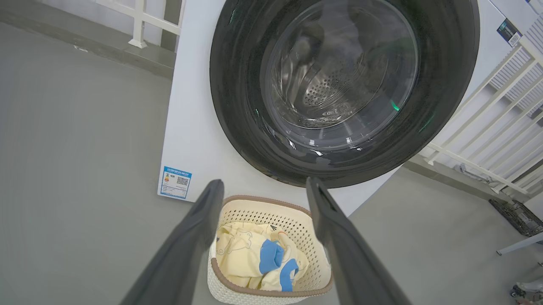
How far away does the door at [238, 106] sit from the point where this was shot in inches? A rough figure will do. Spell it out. fifteen inches
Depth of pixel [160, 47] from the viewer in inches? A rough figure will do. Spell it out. forty-three inches
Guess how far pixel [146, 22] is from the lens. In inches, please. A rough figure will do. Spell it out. thirty-nine inches
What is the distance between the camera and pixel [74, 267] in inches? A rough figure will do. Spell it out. fifteen inches
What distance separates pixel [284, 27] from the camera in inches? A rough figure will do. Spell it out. thirteen inches
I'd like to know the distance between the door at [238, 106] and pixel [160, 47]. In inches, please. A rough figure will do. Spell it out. forty inches
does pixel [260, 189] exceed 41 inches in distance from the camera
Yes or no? no
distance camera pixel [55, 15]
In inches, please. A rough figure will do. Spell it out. thirty-eight inches
